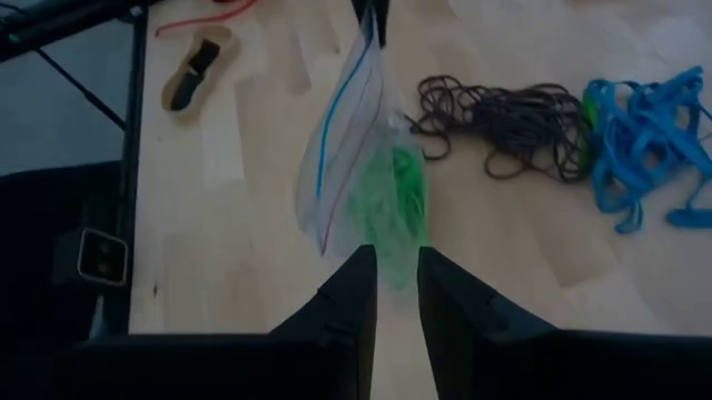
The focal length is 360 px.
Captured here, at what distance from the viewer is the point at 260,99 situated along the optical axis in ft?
1.286

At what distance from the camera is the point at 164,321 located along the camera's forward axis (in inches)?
11.71

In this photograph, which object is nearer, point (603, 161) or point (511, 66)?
point (603, 161)

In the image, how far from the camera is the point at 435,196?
0.978 feet

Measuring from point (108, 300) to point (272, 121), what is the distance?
222 mm

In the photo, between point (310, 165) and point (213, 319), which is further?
point (310, 165)

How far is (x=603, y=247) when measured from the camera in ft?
0.831

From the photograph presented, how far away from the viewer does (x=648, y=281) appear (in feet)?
0.779

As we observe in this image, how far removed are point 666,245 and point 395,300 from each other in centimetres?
19.0

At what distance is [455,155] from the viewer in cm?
31.1

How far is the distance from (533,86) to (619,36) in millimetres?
99

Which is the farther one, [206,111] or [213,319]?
[206,111]

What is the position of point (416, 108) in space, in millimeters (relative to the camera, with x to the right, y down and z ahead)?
(55, -90, 342)

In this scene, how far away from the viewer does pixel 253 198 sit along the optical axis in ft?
1.099

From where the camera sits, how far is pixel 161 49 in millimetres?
476

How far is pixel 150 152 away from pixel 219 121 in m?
0.083

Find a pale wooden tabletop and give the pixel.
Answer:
(246, 200)

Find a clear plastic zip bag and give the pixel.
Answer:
(347, 145)

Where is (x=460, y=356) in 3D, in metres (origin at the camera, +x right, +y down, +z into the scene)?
(0.019, 0.029, 0.067)
